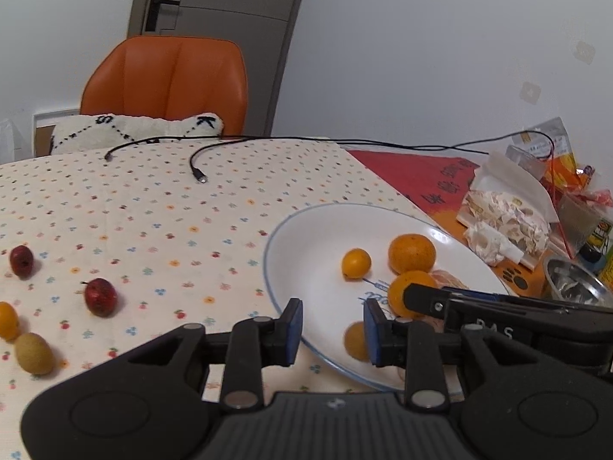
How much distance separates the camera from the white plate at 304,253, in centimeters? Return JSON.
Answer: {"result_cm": 25.7}
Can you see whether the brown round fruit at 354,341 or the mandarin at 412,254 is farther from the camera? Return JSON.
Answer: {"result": "mandarin"}
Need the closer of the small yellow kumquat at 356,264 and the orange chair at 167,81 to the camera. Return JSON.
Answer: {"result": "small yellow kumquat"}
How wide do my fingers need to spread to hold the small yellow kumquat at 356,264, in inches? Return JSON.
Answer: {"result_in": 1.0}
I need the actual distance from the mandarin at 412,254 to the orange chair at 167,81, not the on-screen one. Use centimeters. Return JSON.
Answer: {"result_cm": 80.6}
